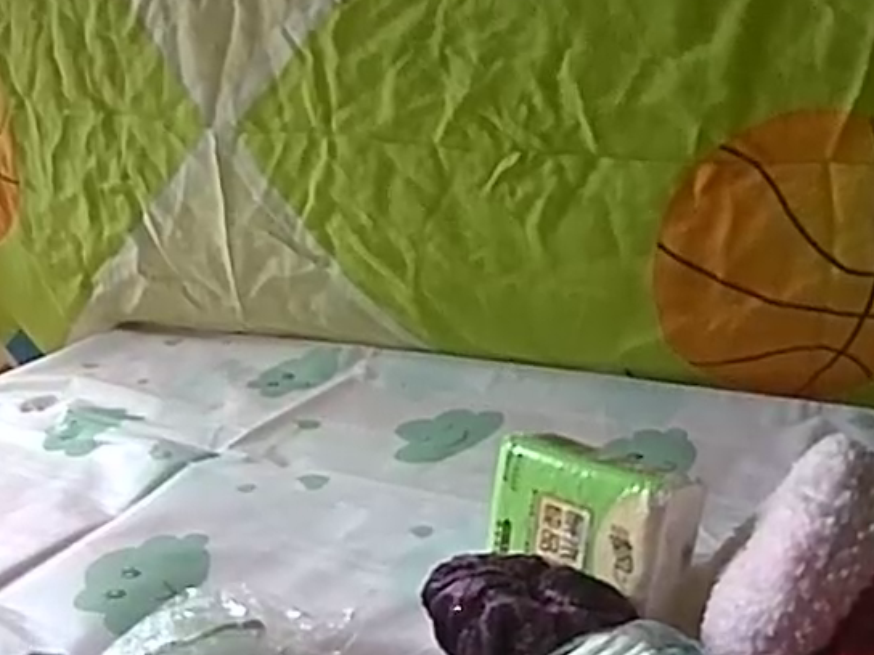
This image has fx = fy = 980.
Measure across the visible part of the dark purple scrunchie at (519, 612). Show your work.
Real span ≈ 4.8 cm
Edge pixels: (439, 645), (580, 569)
Span in the image = √((580 − 439)² + (645 − 569)²) = 160 px
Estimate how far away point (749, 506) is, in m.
0.392
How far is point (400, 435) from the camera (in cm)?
46.9
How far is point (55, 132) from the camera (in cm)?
56.6
